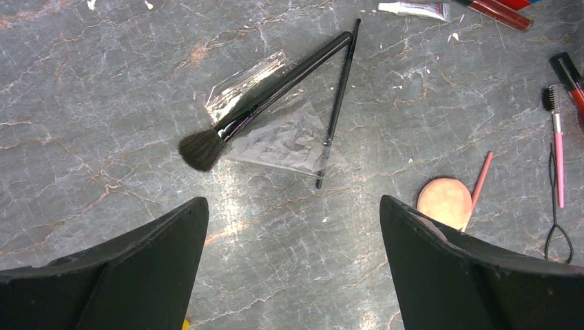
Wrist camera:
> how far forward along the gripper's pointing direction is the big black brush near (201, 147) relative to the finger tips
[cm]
10.2 cm
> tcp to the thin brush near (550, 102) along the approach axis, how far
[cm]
16.0 cm
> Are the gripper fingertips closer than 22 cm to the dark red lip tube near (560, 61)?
no
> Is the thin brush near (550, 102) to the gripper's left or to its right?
right
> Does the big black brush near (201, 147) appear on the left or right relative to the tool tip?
left
